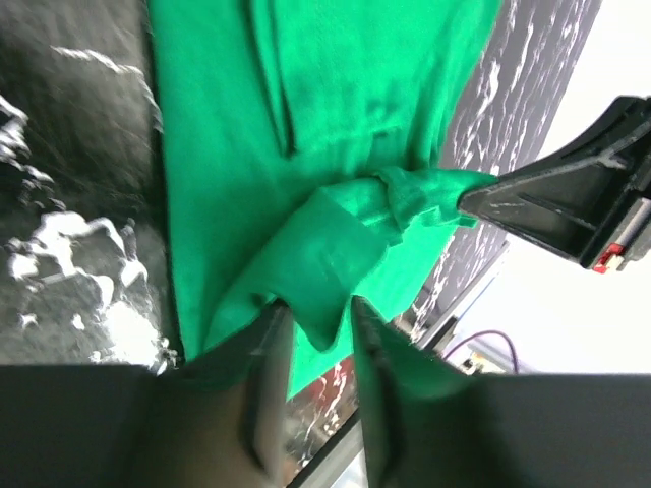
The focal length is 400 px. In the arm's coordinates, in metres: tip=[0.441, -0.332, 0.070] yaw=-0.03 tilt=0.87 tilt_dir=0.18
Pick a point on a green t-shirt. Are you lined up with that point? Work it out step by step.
Green t-shirt: pixel (305, 153)
Spot straight below the gripper: (239, 244)
Error right in the image ≈ 0.039 m
Error up in the image ≈ 0.030 m
Image right, in the arm's axes = (cos(yaw), sin(yaw)) = (cos(-0.03), sin(-0.03)) = (1.000, -0.030)
Image up, in the arm's axes = (-sin(yaw), cos(yaw)) = (0.030, 1.000)
Move = error right · image right + error up · image up = 0.039 · (1.000, -0.030) + 0.030 · (0.030, 1.000) = (0.040, 0.029) m
Goal = tip + move = (0.441, -0.332) + (0.040, 0.029) = (0.481, -0.303) m
Distance to move = √(0.040² + 0.029²) = 0.049 m
Lined up (within 0.02 m)? 0.049 ≥ 0.02, so no
